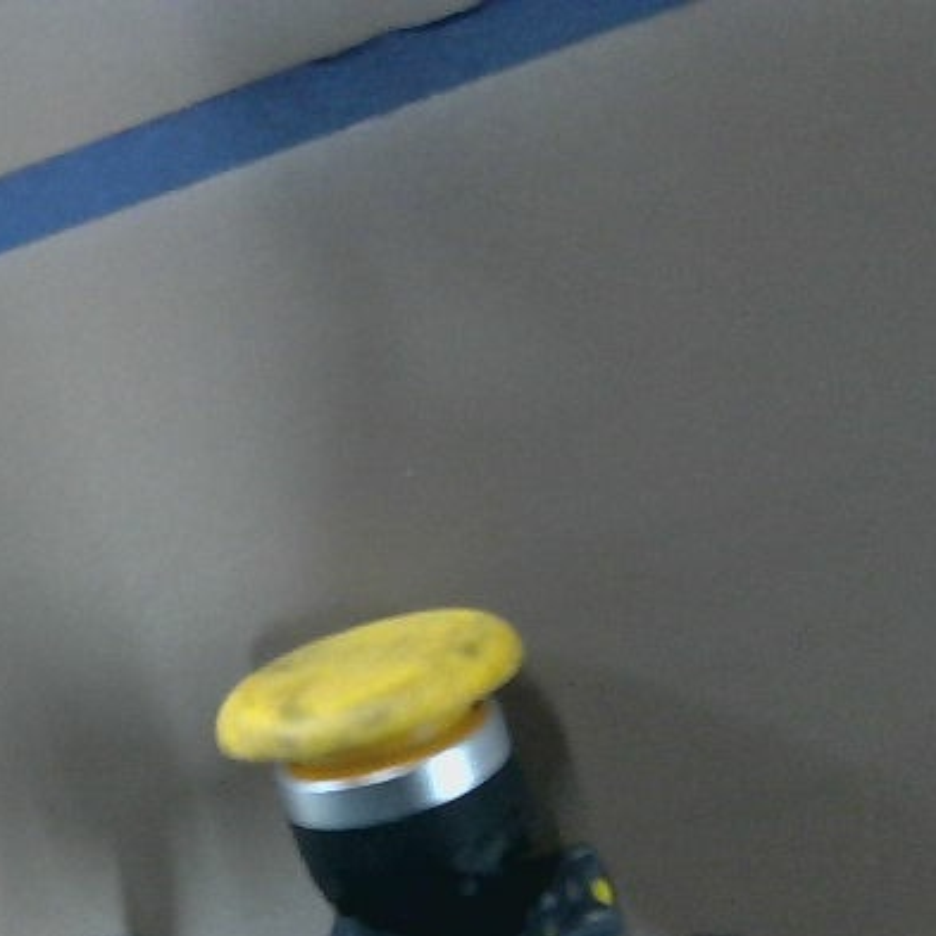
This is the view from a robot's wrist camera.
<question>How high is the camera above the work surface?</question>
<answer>~6.0 inches</answer>
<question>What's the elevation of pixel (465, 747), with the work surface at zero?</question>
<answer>~1.1 inches</answer>
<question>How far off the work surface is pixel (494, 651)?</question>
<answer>~1.0 inches</answer>
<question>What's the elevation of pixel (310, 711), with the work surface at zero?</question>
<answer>~1.3 inches</answer>
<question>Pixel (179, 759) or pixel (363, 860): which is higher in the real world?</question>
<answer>pixel (363, 860)</answer>
